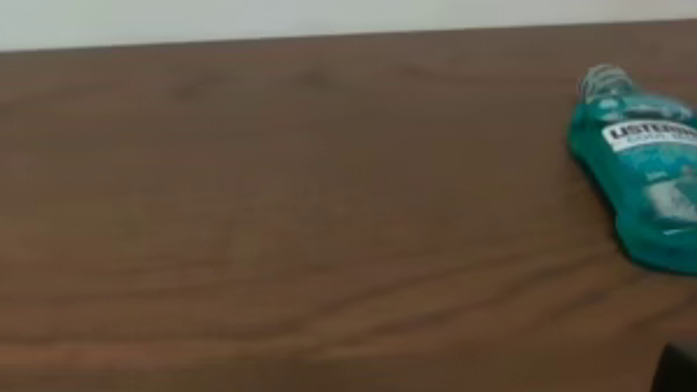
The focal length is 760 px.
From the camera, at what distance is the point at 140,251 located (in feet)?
1.177

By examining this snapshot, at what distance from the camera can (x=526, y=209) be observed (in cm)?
40.3

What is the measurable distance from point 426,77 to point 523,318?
22.9 cm

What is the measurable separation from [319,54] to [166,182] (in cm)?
19.0

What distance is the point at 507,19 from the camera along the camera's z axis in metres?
0.601

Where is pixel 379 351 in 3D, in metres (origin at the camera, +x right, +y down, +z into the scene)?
(0.012, 0.063, 0.317)

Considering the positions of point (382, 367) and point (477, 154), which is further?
point (477, 154)

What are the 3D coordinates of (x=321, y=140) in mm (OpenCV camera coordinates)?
(-17, -33, 450)

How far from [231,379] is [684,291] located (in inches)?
8.16

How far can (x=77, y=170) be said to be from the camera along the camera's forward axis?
0.414m

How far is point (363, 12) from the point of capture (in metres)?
0.575

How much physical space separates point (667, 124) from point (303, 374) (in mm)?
243

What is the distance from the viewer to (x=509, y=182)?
0.425m

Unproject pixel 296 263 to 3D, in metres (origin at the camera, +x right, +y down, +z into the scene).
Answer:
(-0.026, 0.031, 0.358)

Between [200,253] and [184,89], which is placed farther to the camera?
[184,89]

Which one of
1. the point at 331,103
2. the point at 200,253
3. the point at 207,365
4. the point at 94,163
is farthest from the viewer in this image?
the point at 331,103

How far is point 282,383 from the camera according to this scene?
29.9 cm

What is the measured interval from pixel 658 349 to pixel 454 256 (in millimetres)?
93

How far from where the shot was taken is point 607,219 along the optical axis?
40.3 cm

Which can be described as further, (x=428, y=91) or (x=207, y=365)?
(x=428, y=91)

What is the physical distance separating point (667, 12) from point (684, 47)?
0.055 m

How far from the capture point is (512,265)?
368mm

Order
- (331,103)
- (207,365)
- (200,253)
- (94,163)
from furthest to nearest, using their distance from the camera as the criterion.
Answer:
(331,103) → (94,163) → (200,253) → (207,365)
